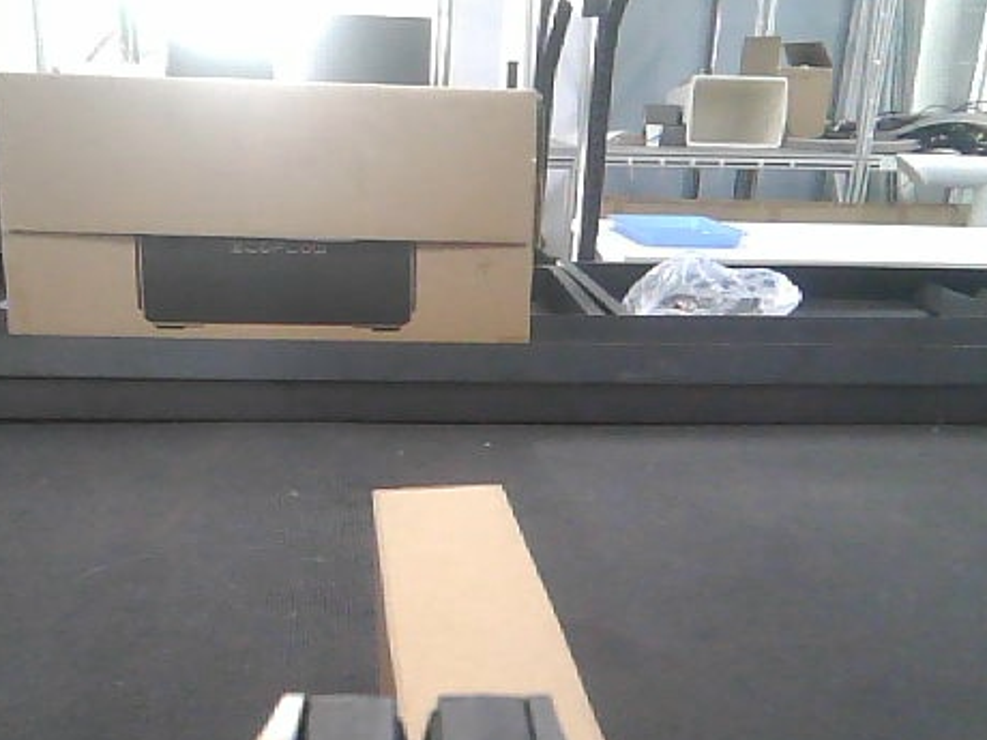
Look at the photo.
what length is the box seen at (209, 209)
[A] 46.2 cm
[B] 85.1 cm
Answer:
[A]
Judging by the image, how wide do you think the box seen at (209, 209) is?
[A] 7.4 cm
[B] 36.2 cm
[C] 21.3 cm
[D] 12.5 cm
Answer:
[C]
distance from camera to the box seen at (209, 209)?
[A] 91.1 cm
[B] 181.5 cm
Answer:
[A]
